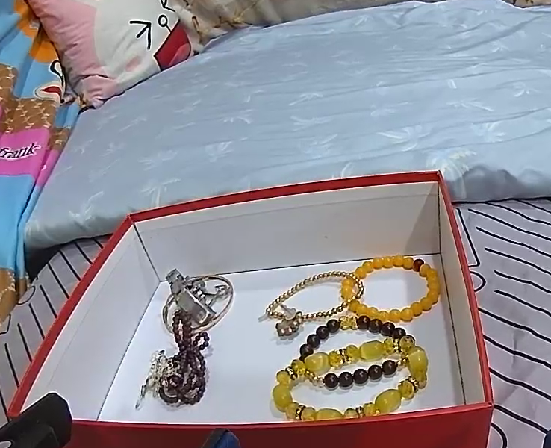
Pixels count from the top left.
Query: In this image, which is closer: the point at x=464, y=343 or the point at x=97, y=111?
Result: point at x=464, y=343
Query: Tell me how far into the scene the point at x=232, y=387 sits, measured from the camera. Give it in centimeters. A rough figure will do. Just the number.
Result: 26
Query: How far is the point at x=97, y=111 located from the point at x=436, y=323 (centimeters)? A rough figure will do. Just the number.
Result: 78
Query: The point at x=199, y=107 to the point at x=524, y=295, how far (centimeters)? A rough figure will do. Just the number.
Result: 51
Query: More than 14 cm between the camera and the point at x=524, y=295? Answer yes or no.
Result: yes
